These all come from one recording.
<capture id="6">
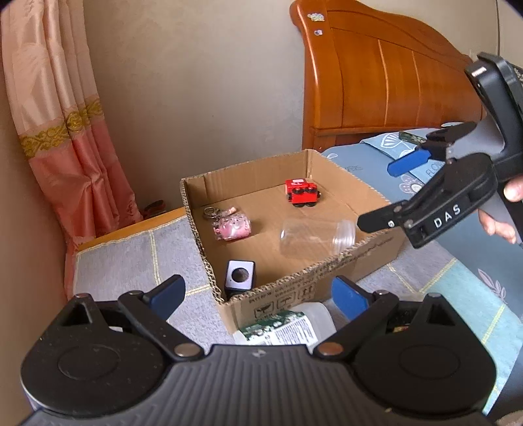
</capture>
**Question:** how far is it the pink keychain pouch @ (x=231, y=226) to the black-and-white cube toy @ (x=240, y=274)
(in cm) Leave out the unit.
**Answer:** 10.1

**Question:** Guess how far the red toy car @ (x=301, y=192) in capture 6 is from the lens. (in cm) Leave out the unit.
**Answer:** 38.8

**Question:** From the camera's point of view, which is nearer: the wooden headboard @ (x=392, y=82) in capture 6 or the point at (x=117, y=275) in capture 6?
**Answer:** point at (x=117, y=275) in capture 6

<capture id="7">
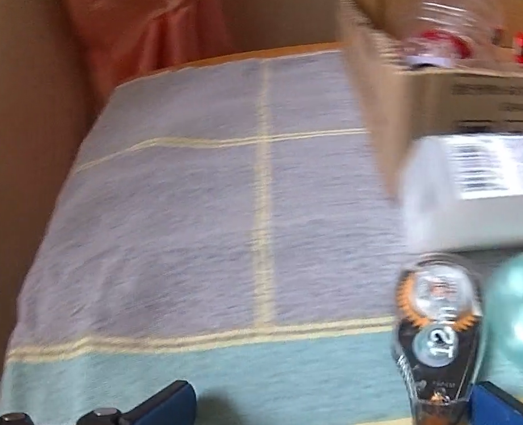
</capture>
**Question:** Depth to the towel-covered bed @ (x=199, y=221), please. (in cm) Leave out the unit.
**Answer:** 22.2

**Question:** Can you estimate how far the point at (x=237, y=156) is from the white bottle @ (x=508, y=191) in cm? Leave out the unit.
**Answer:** 16.7

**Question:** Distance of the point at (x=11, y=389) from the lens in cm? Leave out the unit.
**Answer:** 16.1

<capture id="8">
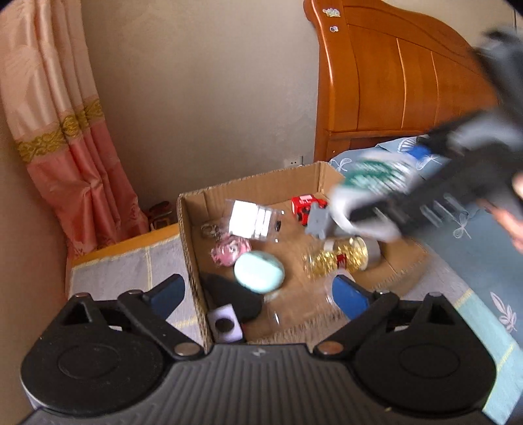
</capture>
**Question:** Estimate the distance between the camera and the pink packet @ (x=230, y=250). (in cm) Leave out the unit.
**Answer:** 30.3

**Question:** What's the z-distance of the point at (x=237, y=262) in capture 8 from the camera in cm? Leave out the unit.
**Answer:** 28.7

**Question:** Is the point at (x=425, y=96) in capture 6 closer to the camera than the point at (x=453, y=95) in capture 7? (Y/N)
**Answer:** N

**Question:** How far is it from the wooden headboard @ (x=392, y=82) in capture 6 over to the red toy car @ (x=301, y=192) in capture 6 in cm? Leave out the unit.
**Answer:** 85.6

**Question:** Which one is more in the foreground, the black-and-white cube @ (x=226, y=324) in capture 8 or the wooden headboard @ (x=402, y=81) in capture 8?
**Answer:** black-and-white cube

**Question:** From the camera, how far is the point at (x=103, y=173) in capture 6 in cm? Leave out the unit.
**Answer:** 55.7

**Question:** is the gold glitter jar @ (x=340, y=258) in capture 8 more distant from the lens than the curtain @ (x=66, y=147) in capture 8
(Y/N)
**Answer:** N

